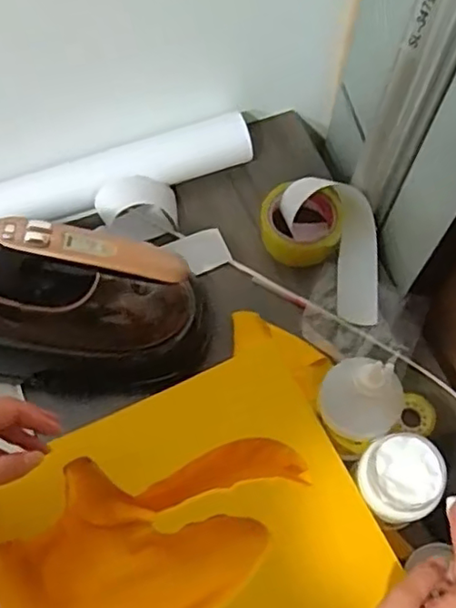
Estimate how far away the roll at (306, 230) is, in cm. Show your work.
Opposite edges: (294, 182), (294, 268)
Real size ≈ 10.6 cm
Size in the image = 268 - 182 = 86 px
Focal length ≈ 620 px
Depth = focal length · real size / size in the image = 620 · 10.6 / 86 = 76.4 cm
